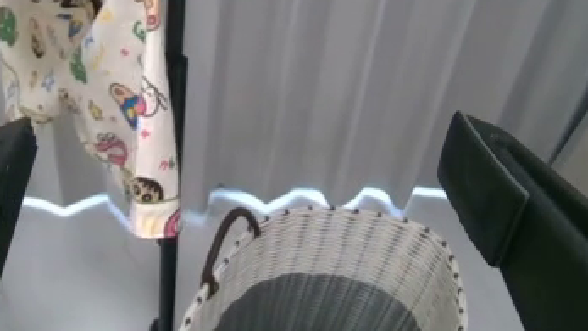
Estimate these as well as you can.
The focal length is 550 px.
> At what distance from the camera does pixel 75,206 appear? A rough figure will do.
5 ft
> what is distance of pixel 480,287 to the camera
A rough figure will do.
5 ft
> What depth does the camera see pixel 336,314 at? A rough figure will do.
3 ft
> Camera-to-pixel 60,308 range? A rough figure will do.
4 ft
> What depth does the camera see pixel 407,7 at? A rough figure will do.
4 ft
> What's the distance to pixel 239,87 from the camera position? A rough figure will do.
4 ft
